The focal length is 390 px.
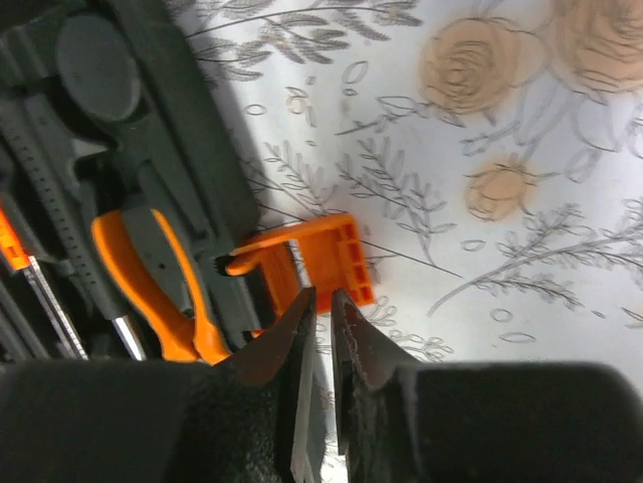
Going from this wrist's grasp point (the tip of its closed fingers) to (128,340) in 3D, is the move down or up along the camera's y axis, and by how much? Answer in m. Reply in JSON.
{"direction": "down", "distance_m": 0.027}

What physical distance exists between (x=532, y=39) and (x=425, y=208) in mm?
58

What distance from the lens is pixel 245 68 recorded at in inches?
5.40

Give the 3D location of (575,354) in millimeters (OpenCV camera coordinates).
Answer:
(92, 40, 142)

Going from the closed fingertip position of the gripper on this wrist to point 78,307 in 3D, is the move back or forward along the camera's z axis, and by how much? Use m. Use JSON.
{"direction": "forward", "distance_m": 0.044}

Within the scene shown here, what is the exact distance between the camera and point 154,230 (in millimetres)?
153

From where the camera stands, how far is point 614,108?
108 millimetres

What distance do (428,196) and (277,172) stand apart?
0.186ft

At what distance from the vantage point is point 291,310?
11.5cm

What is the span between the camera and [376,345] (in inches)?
3.45

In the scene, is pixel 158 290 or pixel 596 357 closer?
pixel 596 357

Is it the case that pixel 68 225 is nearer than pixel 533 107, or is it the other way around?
pixel 533 107

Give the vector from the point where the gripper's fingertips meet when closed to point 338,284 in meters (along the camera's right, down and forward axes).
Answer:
(0.006, -0.004, 0.006)

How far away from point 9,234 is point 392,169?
0.167 meters

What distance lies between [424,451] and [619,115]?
0.395ft

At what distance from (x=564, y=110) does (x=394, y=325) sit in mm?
97

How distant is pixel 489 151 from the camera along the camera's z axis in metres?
0.123

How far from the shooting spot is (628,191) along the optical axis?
0.115 m

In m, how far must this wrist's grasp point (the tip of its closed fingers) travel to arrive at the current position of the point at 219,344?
0.047

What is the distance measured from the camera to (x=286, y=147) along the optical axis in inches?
5.70

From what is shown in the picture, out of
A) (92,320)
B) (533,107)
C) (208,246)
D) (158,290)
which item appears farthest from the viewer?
(92,320)

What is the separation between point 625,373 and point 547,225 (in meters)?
0.065

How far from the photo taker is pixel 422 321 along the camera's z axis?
0.158 meters

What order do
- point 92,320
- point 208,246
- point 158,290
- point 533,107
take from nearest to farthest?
point 533,107, point 208,246, point 158,290, point 92,320

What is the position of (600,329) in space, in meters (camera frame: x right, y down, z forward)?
(0.096, 0.029, 0.135)

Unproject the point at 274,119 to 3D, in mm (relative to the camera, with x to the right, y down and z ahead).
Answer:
(-18, -46, 141)

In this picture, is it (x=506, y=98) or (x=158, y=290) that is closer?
(x=506, y=98)
